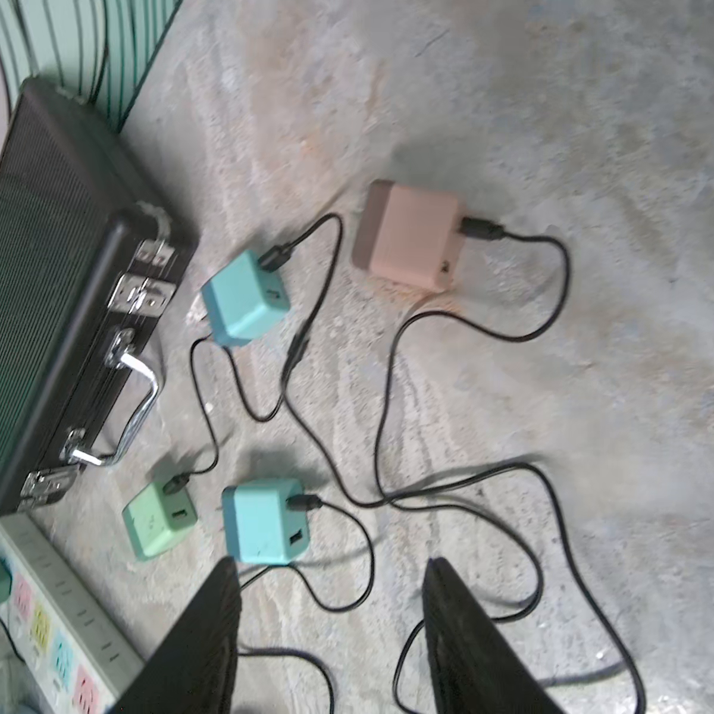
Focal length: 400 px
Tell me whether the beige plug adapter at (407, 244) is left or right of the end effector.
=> Right
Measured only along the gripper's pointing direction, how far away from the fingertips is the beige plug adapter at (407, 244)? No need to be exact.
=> 12 cm
